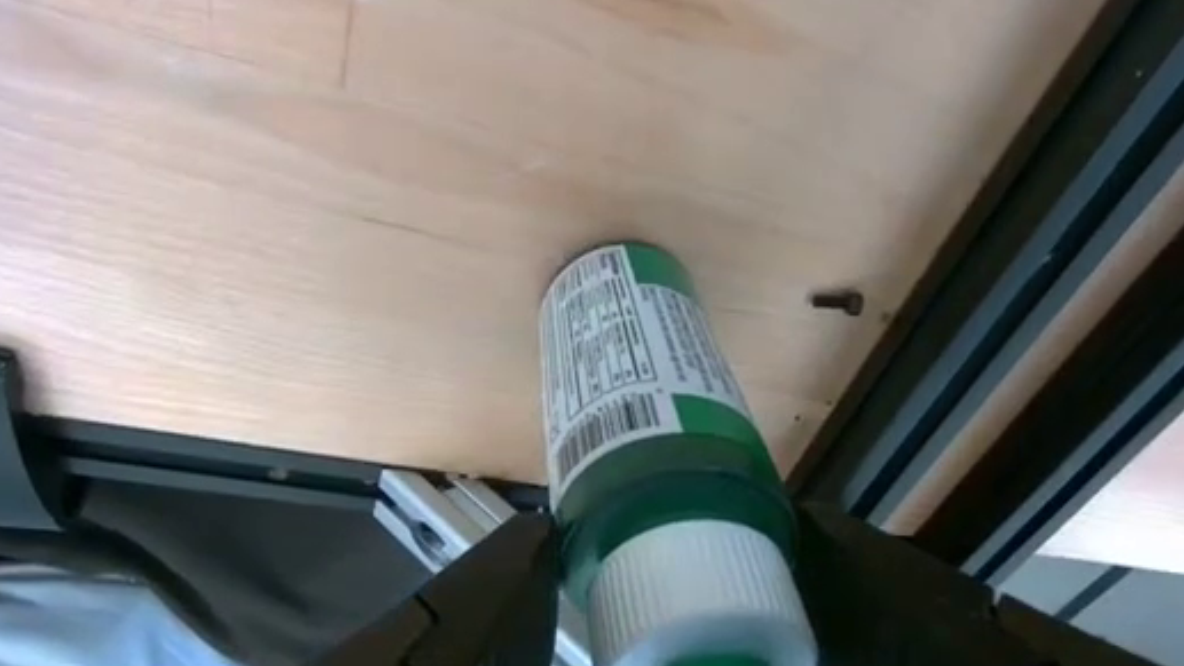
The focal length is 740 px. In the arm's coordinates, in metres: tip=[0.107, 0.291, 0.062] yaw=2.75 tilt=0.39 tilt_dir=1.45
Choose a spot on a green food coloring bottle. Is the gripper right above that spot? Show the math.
Green food coloring bottle: pixel (649, 445)
Spot straight below the gripper: (624, 294)
Offset right in the image ≈ -0.004 m
Offset up in the image ≈ 0.016 m (measured in the arm's xy plane; from this camera angle, the point appears below the landing spot)
Image right, in the arm's axes = (cos(yaw), sin(yaw)) = (cos(2.75), sin(2.75)) = (-0.924, 0.382)
Image up, in the arm's axes = (-sin(yaw), cos(yaw)) = (-0.382, -0.924)
Move = offset right × image right + offset up × image up = -0.004 × (-0.924, 0.382) + 0.016 × (-0.382, -0.924) = (-0.002, -0.016) m
New position = tip + move = (0.107, 0.291) + (-0.002, -0.016) = (0.105, 0.275) m
Distance to move = √((-0.002)² + (-0.016)²) = 0.016 m
Lined up (within 0.02 m)? 0.016 < 0.02, so yes
